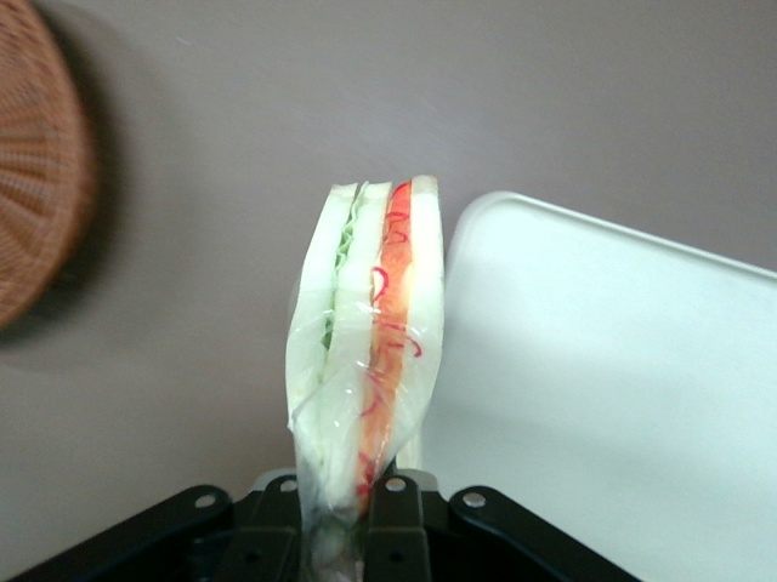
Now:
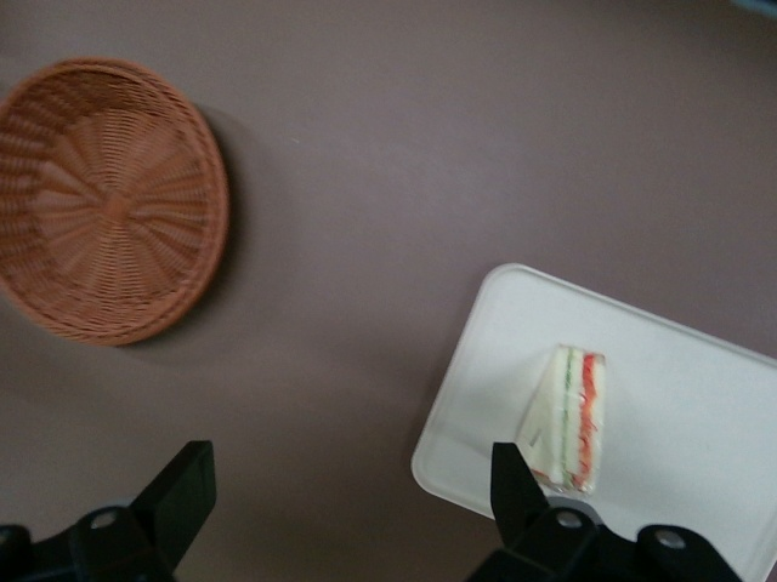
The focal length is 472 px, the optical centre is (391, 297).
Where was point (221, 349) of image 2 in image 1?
[112, 341]
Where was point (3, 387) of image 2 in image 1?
out of view
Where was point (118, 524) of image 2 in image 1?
on the gripper
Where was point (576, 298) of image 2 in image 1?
[591, 235]
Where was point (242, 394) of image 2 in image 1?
[146, 400]
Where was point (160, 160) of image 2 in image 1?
out of view
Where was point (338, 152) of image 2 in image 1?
[243, 50]
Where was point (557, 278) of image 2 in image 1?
[564, 208]
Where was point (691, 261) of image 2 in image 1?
[753, 169]
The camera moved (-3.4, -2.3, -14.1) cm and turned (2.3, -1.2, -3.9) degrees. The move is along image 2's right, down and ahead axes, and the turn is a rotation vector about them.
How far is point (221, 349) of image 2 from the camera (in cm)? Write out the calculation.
In image 1: (112, 341)
Lens distortion: small
Corrected for the turn = (112, 341) rotated by (-2.3, 1.2, 3.9) degrees = (121, 341)
Disparity in x = 121 − 221 = -100 px
Pixels from centre = 121 − 391 = -270 px
Depth = (focal length × move right − pixels from centre × move ahead) / disparity = (472 × (-3.4) − (-270) × (-14.1)) / (-100) = (-1604.8 − 3807) / (-100) = -5411.8 / (-100) = 54.1 cm
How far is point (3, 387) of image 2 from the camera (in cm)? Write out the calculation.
In image 1: out of view, so can't triangulate
Depth by eye ≈ 57.7 cm
